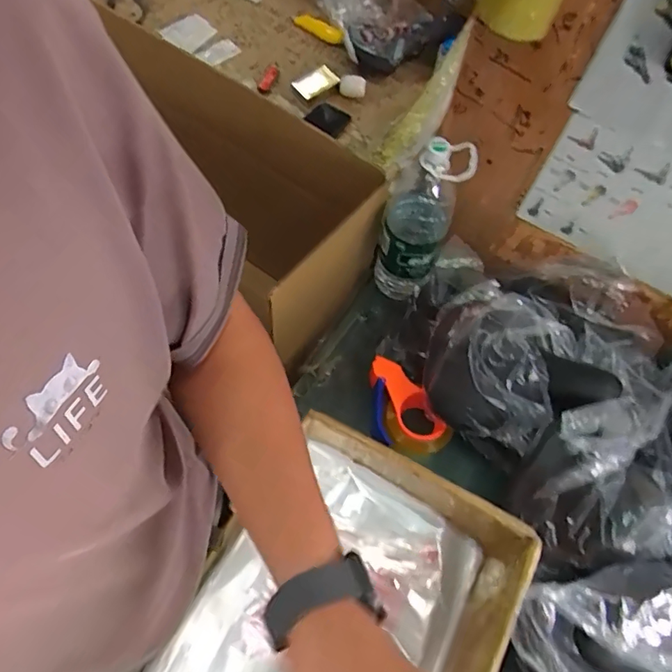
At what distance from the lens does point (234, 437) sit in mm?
367

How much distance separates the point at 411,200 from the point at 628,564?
0.559 metres

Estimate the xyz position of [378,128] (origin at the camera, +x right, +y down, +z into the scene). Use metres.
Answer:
(0.082, -0.397, 0.973)

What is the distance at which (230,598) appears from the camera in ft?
2.075

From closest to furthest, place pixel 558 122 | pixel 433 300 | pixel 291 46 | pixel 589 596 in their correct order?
pixel 589 596, pixel 558 122, pixel 433 300, pixel 291 46

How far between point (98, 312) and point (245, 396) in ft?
0.498

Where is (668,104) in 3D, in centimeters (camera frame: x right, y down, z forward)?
(37.9, -26.3, 57.8)

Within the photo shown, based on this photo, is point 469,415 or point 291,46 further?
point 291,46

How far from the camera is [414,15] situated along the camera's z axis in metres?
1.108

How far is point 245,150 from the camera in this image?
0.985 meters

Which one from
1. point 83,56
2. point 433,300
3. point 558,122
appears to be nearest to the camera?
point 83,56

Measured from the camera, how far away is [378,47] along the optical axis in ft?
3.404

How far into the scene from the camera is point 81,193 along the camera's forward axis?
8.35 inches

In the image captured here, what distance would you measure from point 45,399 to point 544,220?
758 millimetres

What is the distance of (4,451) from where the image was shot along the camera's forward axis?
194mm

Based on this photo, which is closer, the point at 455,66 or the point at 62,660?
the point at 62,660

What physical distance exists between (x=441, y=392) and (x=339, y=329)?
0.273 meters

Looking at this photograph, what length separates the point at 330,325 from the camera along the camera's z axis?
36.83 inches

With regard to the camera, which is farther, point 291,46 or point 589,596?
point 291,46

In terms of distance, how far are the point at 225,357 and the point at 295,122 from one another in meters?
0.608

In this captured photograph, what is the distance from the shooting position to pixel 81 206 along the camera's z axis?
213 millimetres

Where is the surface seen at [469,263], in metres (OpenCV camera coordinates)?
(0.221, -0.121, 0.844)

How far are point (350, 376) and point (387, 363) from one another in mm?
75
